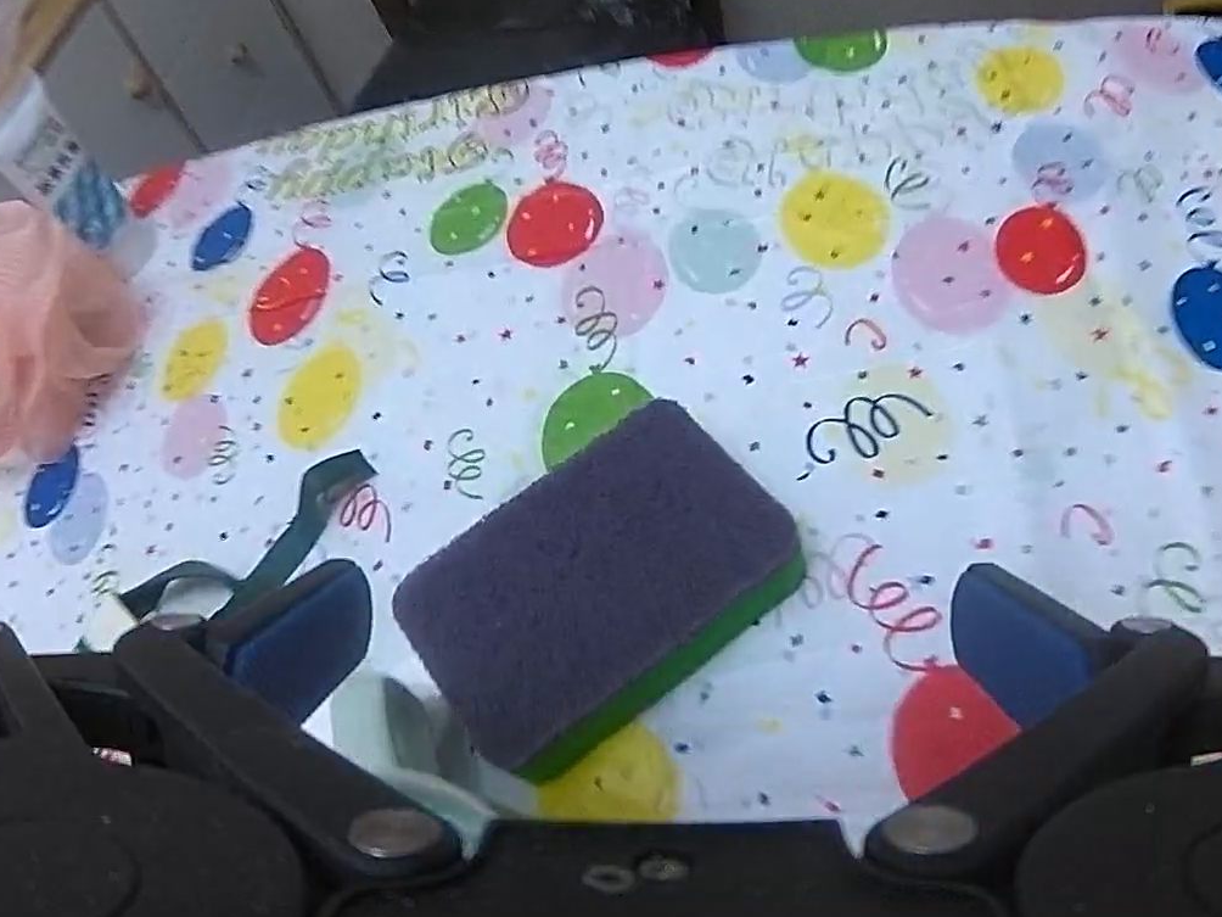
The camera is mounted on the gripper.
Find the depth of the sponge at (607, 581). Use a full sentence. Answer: From where the picture was taken, the sponge at (607, 581) is about 24.9cm away.
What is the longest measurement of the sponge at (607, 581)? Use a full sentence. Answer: At full length, the sponge at (607, 581) measures close to 10.9cm.
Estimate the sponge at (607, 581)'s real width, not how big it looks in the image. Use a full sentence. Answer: The real-world width of the sponge at (607, 581) is close to 7.4cm.
